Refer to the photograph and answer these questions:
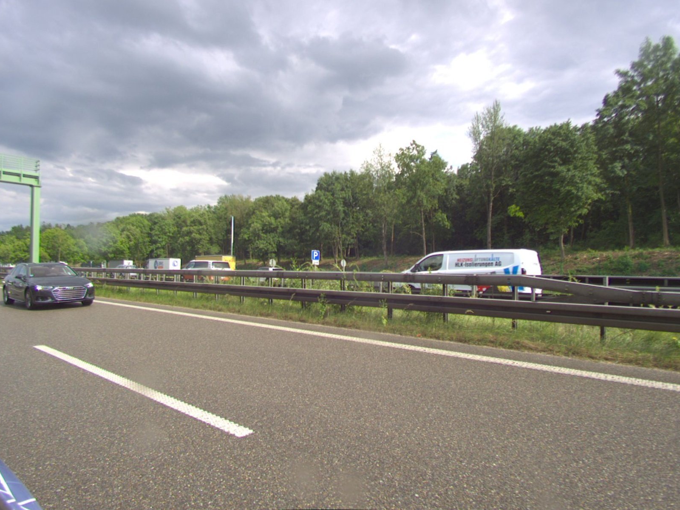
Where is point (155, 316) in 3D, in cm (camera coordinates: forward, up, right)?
(1120, -161, -494)

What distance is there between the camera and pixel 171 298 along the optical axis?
14049mm

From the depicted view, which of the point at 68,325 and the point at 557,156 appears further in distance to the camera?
the point at 557,156

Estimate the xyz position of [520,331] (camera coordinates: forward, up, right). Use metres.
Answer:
(7.54, -1.30, 3.17)

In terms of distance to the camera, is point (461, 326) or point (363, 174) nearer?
point (461, 326)

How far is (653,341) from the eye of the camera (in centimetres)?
657

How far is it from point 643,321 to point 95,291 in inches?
776

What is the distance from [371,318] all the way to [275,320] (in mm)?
2630

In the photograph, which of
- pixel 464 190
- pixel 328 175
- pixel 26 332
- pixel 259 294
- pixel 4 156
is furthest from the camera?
pixel 328 175

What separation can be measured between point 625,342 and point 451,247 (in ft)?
217

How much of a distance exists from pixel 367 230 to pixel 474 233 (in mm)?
18120

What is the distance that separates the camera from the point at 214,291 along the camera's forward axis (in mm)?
12920

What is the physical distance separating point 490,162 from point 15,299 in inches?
1945

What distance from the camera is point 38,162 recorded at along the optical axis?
97.0 ft

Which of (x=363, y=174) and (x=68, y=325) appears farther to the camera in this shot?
(x=363, y=174)

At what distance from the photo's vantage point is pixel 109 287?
19473 millimetres

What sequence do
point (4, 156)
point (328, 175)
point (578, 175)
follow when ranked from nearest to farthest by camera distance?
point (4, 156) → point (578, 175) → point (328, 175)

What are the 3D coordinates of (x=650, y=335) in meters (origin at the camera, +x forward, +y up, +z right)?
(6.70, -1.22, 4.81)

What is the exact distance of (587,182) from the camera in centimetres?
3513

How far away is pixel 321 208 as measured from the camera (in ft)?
236

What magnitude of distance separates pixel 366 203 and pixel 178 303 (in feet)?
155

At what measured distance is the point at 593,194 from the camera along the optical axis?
33952mm

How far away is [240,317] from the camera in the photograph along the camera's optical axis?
36.8 ft
